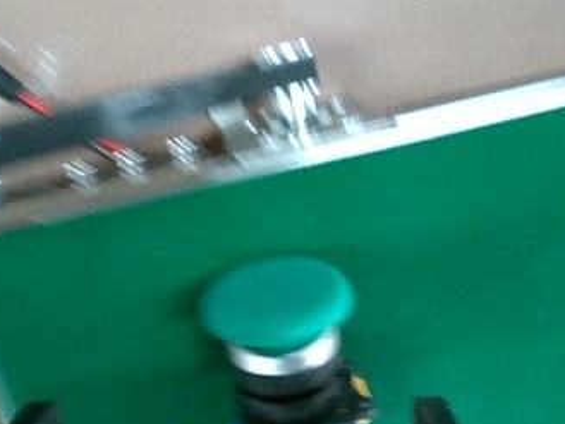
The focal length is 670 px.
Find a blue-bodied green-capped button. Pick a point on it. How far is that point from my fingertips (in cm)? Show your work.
Where the fingertips would meet: pixel (240, 420), depth ~ 16.4 cm
Blue-bodied green-capped button: pixel (270, 306), depth ~ 18.4 cm
Ahead = object depth - fingertip depth = 18.4 - 16.4 = 2.0 cm
Right of the fingertips ~ 0.7 cm
Down from the fingertips ~ -2.4 cm
Total distance = sqrt(ahead**2 + right**2 + down**2) = sqrt(2.0**2 + 0.7**2 + (-2.4)**2) = 3.2 cm
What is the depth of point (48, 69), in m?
0.23
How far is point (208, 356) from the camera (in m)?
0.20
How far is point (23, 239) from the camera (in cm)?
18.0
